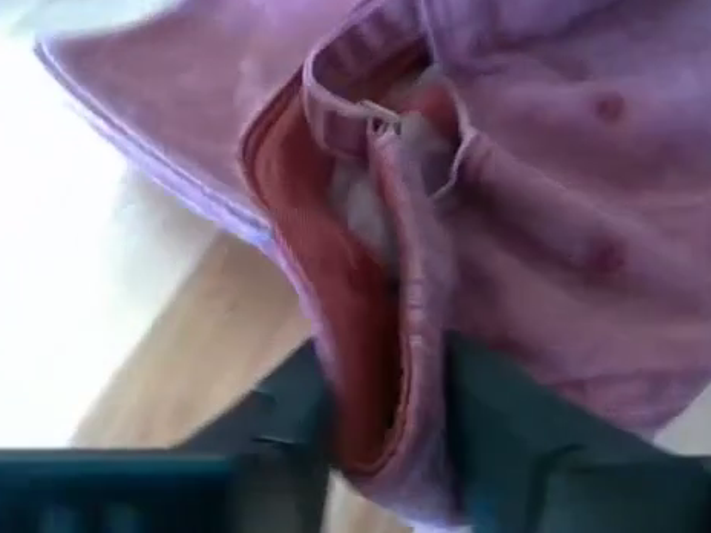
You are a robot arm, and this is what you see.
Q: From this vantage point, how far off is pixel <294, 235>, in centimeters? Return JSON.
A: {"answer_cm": 11.3}
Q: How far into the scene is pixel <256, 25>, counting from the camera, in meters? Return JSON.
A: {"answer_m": 0.170}
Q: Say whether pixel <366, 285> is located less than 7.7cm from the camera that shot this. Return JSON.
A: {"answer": false}
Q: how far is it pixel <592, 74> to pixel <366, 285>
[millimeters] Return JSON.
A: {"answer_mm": 119}
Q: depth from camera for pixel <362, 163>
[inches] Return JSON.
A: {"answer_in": 5.2}
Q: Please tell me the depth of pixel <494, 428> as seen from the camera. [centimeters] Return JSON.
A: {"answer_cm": 7.3}
